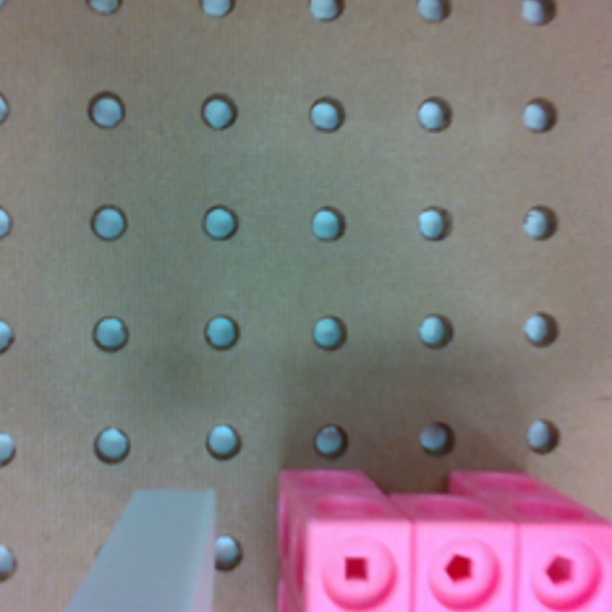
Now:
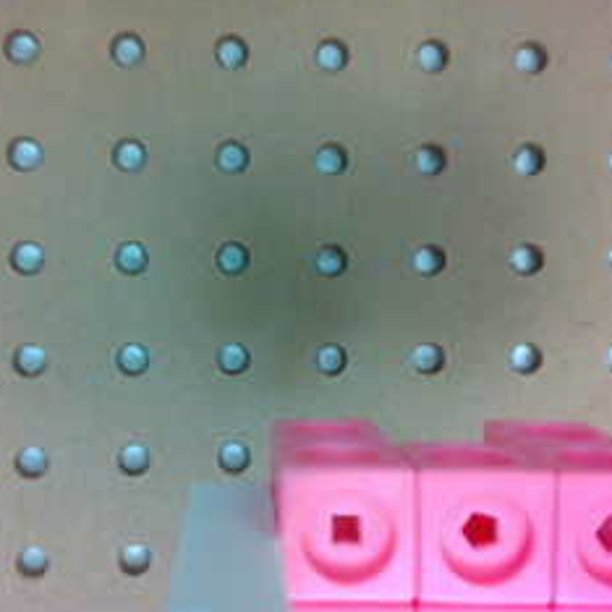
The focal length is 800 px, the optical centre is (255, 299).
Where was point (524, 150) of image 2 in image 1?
[534, 213]
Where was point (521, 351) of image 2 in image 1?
[537, 429]
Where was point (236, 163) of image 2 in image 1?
[225, 230]
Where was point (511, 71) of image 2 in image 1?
[518, 130]
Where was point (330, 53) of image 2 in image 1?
[325, 112]
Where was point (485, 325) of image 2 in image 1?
[496, 402]
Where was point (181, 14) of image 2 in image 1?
[165, 71]
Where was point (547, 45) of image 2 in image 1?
[556, 102]
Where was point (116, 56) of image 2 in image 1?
[94, 116]
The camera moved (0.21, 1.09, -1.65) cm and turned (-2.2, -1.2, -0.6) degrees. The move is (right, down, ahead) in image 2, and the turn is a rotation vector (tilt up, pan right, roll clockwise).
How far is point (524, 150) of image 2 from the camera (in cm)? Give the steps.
Match in image 1: (534, 213)
Lens distortion: small
With the camera's turn undone = (534, 213) rotated by (2.2, 1.2, 0.6) degrees = (555, 184)
Parallax in y = 184 - 150 = 34 px
Pixels from centre = 184 - 299 = -115 px
Depth = (focal length × move down - pixels from centre × move ahead) / parallax = (800 × 1.09 - (-115) × (-1.65)) / 34 = (872 - 189.75) / 34 = 682.25 / 34 = 20.1 cm
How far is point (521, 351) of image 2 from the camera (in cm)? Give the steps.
Match in image 1: (537, 429)
Lens distortion: small
With the camera's turn undone = (537, 429) rotated by (2.2, 1.2, 0.6) degrees = (553, 402)
Parallax in y = 402 - 351 = 51 px
Pixels from centre = 402 - 299 = 103 px
Depth = (focal length × move down - pixels from centre × move ahead) / parallax = (800 × 1.09 - 103 × (-1.65)) / 51 = (872 - (-169.95)) / 51 = 1041.95 / 51 = 20.4 cm
